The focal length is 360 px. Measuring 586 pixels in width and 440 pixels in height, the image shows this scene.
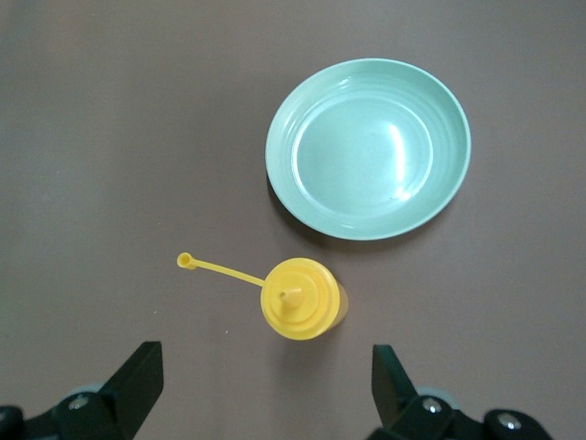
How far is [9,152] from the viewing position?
48.1 cm

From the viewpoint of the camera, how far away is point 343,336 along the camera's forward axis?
0.331 m

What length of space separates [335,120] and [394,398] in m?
0.321

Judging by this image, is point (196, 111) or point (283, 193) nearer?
point (283, 193)

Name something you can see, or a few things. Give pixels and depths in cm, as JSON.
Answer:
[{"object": "empty mint-green plate", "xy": [369, 147], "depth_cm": 37.4}, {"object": "brown desk", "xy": [107, 137], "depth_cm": 45.6}, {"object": "yellow squeeze bottle", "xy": [299, 298], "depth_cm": 19.6}]

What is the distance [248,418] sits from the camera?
12.85 inches

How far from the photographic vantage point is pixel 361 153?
37.3 cm

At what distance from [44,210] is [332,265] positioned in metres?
0.362

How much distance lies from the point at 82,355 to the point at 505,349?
1.355ft

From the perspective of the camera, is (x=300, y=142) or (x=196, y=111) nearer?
(x=300, y=142)

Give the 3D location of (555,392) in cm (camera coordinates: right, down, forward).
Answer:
(21.2, 13.9, 28.6)

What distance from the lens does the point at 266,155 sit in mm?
376

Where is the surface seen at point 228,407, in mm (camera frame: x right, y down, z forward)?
(-60, 175, 333)

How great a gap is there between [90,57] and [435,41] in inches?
18.07

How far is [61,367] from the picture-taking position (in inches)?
14.89

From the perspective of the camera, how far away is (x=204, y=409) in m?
0.337

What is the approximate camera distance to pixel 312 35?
1.436 feet

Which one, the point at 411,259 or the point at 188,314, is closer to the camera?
the point at 411,259
